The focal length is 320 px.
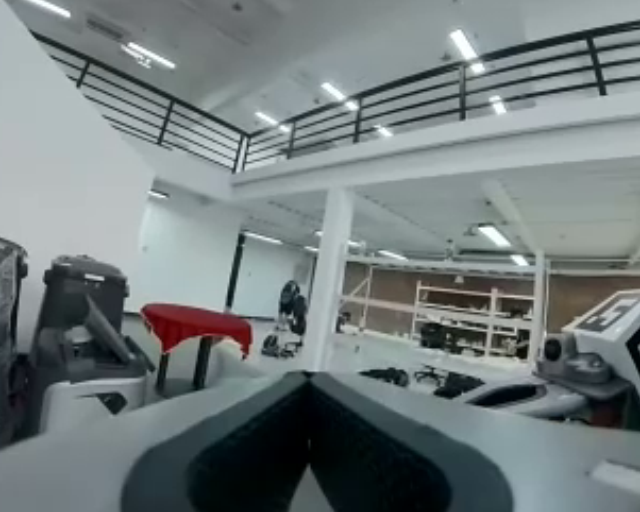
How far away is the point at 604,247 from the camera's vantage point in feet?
15.459

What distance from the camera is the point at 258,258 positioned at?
23.894 ft

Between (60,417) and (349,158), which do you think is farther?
(349,158)

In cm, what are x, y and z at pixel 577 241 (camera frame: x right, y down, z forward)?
(442.2, -15.8, 472.9)

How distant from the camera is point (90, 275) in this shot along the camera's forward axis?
72.20 inches

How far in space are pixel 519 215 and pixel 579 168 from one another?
6.482 ft

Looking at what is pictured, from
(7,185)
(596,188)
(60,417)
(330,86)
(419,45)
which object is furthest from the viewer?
(330,86)

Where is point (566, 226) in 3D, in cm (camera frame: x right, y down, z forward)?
(374.0, -37.1, 421.3)

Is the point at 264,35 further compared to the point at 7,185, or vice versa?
the point at 264,35

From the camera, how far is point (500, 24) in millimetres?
4285

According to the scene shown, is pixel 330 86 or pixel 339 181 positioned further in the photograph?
pixel 330 86

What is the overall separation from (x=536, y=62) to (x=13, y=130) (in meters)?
4.726

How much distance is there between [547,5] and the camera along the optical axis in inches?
94.20

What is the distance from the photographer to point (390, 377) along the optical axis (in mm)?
3005

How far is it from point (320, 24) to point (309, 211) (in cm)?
368.6

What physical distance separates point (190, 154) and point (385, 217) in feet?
10.932

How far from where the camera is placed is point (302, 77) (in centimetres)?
663.8

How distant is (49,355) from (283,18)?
6.577 meters

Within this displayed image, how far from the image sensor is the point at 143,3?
4.821 metres

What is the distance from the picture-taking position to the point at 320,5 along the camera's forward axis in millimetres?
4838

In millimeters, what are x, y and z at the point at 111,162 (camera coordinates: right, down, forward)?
(-1939, -839, 2570)

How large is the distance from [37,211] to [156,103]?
9.494 ft

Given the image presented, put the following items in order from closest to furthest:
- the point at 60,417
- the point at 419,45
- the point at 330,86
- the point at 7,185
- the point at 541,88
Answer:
the point at 60,417 < the point at 7,185 < the point at 541,88 < the point at 419,45 < the point at 330,86
